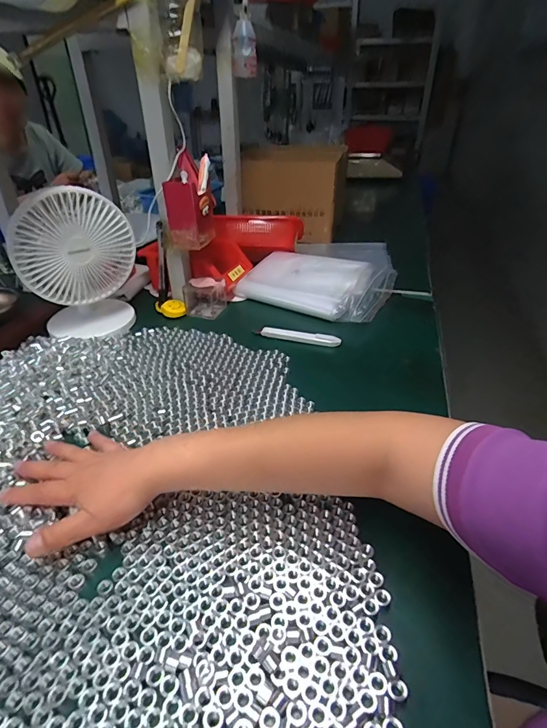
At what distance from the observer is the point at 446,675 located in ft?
0.875

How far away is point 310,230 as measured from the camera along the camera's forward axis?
39.00 inches

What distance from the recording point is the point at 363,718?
0.812 ft

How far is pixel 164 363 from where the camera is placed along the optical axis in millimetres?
573

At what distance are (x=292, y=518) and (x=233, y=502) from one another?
0.188ft

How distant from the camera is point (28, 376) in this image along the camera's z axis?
0.516 metres

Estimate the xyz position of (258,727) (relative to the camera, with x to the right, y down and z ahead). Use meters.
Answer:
(-0.009, 0.223, 0.246)

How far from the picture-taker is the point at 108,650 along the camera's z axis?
284 mm

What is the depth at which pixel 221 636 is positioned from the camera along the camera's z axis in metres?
0.288

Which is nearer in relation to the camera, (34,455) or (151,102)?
(34,455)

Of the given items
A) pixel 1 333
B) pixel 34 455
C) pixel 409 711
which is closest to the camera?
pixel 409 711

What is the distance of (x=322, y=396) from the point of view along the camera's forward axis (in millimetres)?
631

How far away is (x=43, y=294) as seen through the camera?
57.9cm

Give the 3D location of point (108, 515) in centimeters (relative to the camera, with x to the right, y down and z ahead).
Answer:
(-13.3, 12.3, 32.4)

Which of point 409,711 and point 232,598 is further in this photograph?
point 232,598

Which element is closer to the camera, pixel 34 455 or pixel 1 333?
pixel 34 455

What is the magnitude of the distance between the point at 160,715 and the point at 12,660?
115 millimetres

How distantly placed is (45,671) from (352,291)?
60.3 cm

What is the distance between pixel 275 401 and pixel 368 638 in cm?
26.6

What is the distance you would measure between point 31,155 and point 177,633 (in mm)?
1641

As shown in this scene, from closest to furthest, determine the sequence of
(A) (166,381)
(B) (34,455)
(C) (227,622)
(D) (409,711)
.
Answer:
(D) (409,711) < (C) (227,622) < (B) (34,455) < (A) (166,381)

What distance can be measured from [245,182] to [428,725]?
966mm

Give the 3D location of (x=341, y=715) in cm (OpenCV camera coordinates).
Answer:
(4.2, 21.9, 25.0)
